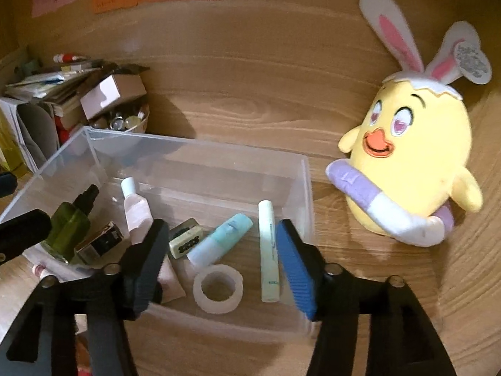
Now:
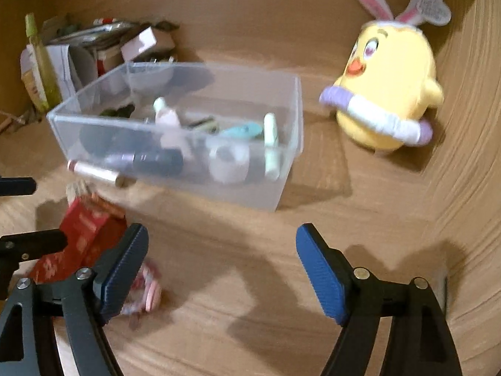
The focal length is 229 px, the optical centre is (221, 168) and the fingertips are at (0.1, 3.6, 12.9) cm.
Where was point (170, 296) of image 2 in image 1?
out of view
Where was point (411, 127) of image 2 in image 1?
[436, 231]
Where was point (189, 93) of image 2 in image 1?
[165, 154]
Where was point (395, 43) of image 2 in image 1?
[432, 116]
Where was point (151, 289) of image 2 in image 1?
out of view
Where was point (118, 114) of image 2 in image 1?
[79, 208]
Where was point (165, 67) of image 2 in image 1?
[133, 136]
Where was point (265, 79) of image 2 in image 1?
[263, 154]
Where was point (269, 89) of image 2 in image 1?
[267, 164]
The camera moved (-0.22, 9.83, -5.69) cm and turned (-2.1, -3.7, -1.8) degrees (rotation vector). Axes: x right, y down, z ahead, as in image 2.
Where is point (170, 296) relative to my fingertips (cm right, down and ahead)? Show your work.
In image 1: out of view, so can't triangulate
Depth ≈ 14.4 cm
Right of the camera ≈ -3.7 cm
Down from the camera ≈ 9.2 cm
Offset = (right, down, depth) - fingertips = (-3.7, 9.2, 14.4) - (0.1, 3.6, 12.9) = (-3.8, 5.6, 1.5) cm
If I closed now, would that point be between the fingertips? no
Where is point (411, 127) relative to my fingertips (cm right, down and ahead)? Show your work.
In image 1: (436, 231)
Lens distortion: too large to triangulate
Depth ≈ 17.4 cm
Right of the camera ≈ 19.8 cm
Down from the camera ≈ -4.3 cm
Offset = (right, down, depth) - fingertips = (19.8, -4.3, 17.4) - (0.1, 3.6, 12.9) = (19.7, -7.9, 4.5) cm
If I closed now, would that point be between the fingertips? no
